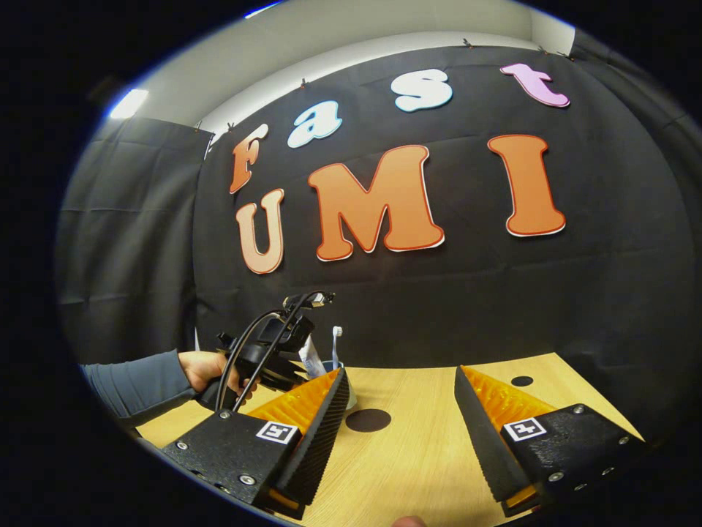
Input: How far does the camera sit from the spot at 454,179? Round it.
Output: 19 inches
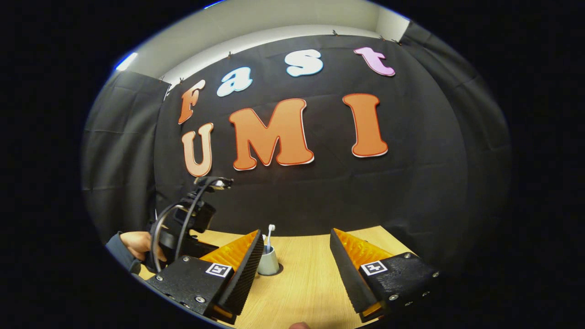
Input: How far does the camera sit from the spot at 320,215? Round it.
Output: 23 inches
